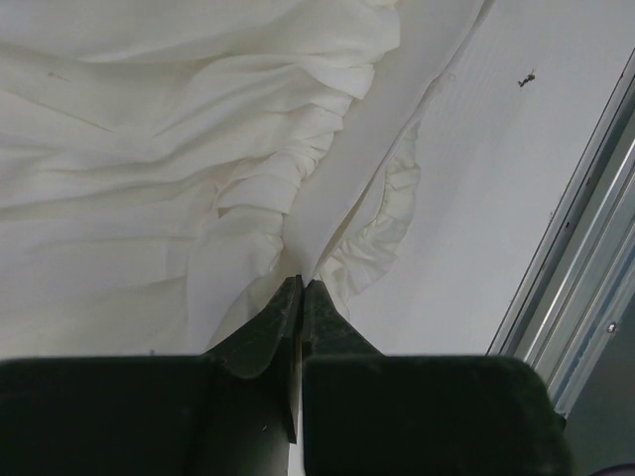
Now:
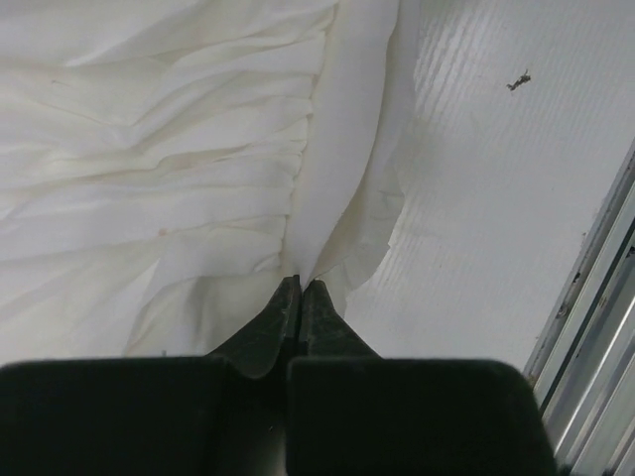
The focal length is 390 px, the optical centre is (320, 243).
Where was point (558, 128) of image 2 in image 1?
[545, 123]
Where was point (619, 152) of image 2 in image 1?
[580, 145]
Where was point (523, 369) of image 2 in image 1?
[499, 328]
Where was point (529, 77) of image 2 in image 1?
[534, 76]
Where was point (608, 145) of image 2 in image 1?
[575, 139]
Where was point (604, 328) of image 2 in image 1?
[550, 288]
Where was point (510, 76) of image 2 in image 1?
[520, 74]
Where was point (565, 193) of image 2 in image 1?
[543, 180]
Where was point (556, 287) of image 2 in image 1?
[528, 258]
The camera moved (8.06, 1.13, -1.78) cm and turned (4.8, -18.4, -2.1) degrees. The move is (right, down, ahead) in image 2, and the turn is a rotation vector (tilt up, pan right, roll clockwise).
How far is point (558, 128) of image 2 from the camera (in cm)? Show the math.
In image 1: (545, 123)
Lens distortion: small
Without the rotation = (545, 123) rotated by (-4.8, 18.4, 2.1) degrees = (754, 141)
Disparity in x = 754 - 558 = 196 px
Pixels from centre = 754 - 320 = 434 px
Depth = (focal length · move right - pixels from centre · move ahead) / disparity = (390 · 8.06 - 434 · (-1.78)) / 196 = (3143.4 - (-772.52)) / 196 = 3915.92 / 196 = 20.0 cm
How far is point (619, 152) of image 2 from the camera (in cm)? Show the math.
In image 1: (580, 145)
Lens distortion: small
Without the rotation = (580, 145) rotated by (-4.8, 18.4, 2.1) degrees = (816, 167)
Disparity in x = 816 - 619 = 197 px
Pixels from centre = 816 - 320 = 496 px
Depth = (focal length · move right - pixels from centre · move ahead) / disparity = (390 · 8.06 - 496 · (-1.78)) / 197 = (3143.4 - (-882.88)) / 197 = 4026.28 / 197 = 20.4 cm
